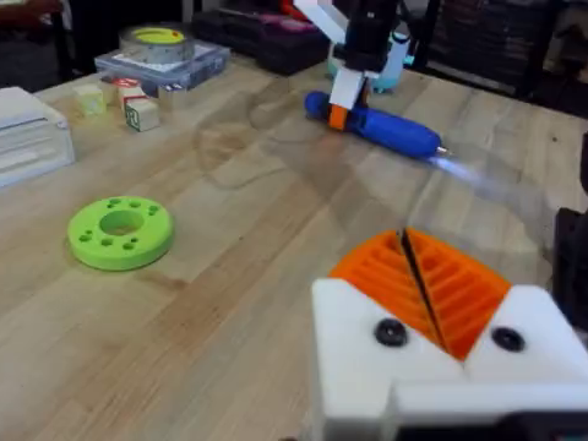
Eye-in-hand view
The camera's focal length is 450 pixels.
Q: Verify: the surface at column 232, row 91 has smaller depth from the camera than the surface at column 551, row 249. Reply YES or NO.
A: NO.
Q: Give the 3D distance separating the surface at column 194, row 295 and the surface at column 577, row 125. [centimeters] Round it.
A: ~76 cm.
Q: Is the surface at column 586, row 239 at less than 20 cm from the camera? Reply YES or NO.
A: NO.
